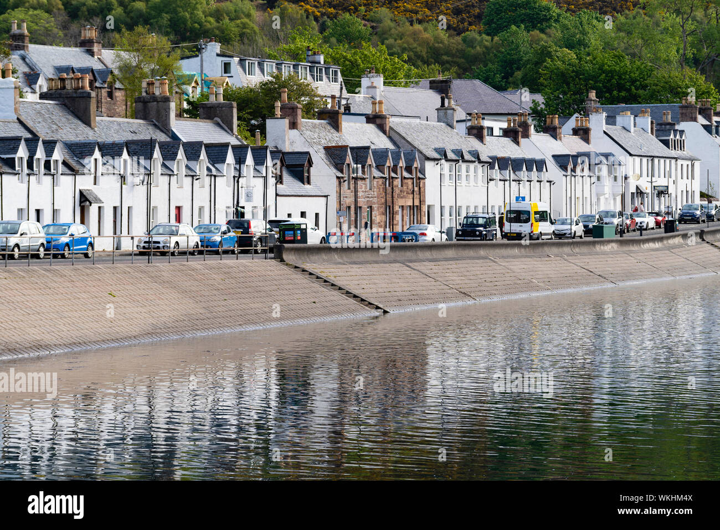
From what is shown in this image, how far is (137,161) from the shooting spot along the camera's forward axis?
72.2 m

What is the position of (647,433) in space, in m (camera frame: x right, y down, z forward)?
(6.17, 3.62, 27.02)

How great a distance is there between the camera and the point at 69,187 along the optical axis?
6775 cm

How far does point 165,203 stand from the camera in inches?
2936

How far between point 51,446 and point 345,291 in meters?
33.1

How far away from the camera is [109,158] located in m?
70.6

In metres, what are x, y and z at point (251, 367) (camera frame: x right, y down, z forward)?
(-3.24, 3.06, 37.72)

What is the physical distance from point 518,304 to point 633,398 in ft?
100

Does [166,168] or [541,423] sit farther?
[166,168]

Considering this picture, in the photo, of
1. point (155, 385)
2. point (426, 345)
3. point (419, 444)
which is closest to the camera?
point (419, 444)

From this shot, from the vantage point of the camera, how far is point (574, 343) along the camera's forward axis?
45.3 meters

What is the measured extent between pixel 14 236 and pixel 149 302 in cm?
731

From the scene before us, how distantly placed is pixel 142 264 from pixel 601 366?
21705mm

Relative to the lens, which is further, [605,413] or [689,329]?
[689,329]

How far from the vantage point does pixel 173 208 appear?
7519cm

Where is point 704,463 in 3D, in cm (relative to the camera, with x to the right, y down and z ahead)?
(654, 375, 2388)

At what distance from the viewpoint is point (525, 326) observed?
50875mm

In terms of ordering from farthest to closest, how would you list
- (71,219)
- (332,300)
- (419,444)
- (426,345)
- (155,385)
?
(71,219) → (332,300) → (426,345) → (155,385) → (419,444)

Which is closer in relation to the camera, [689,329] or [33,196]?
[689,329]

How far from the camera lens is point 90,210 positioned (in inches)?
2724

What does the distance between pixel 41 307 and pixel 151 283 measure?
706cm

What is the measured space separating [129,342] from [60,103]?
36409 mm

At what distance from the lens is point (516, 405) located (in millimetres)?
30891
